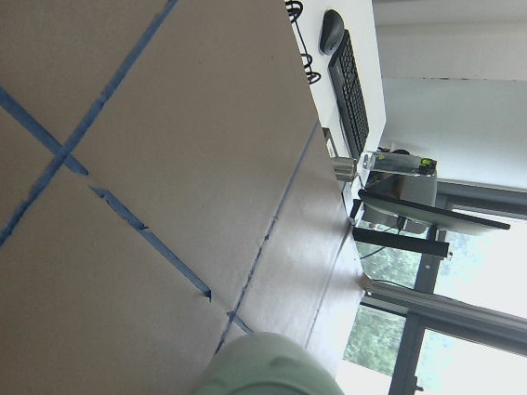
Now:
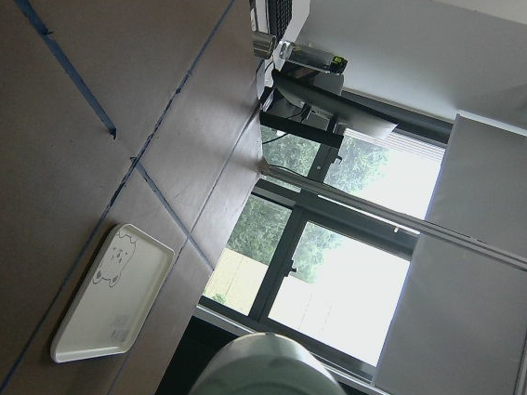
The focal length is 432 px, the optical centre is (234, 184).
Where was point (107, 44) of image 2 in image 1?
[196, 218]
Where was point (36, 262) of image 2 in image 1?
out of view
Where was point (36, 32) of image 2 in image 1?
[134, 229]
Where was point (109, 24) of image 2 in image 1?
[196, 202]
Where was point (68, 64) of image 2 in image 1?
[163, 247]
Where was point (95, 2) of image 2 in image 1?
[183, 188]
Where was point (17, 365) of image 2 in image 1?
out of view
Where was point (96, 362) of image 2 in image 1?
out of view
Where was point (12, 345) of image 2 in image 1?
out of view
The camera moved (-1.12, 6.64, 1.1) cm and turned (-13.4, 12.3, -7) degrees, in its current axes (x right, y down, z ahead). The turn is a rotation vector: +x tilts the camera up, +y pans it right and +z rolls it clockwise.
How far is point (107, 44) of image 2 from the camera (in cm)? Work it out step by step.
In image 1: (196, 218)
Lens distortion: small
Corrected for the turn = (196, 218) rotated by (13.4, -12.3, 7) degrees = (100, 104)
Parallax in y = 104 - 44 = 60 px
Pixels from centre = 104 - 184 = -80 px
Depth = (focal length × move down - pixels from centre × move ahead) / parallax = (432 × 6.64 - (-80) × 1.1) / 60 = (2868.48 - (-88)) / 60 = 2956.48 / 60 = 49.3 cm
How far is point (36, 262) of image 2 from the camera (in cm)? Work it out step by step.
In image 1: out of view, so can't triangulate
Estimated depth ≈ 50.7 cm
